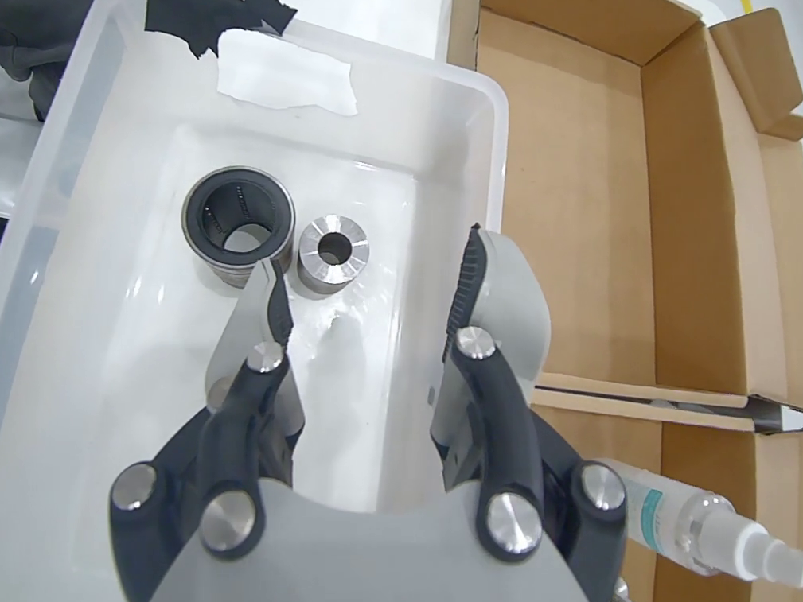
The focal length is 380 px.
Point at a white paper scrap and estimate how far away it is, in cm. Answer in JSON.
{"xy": [286, 78], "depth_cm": 20.6}
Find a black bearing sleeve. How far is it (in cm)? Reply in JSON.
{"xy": [237, 223], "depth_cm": 23.3}
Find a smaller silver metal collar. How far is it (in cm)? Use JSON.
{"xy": [333, 254], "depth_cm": 22.5}
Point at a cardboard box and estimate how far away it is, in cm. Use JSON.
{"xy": [578, 191], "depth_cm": 31.6}
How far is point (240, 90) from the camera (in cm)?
22.1
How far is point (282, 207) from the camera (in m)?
0.186
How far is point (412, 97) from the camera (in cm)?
20.9
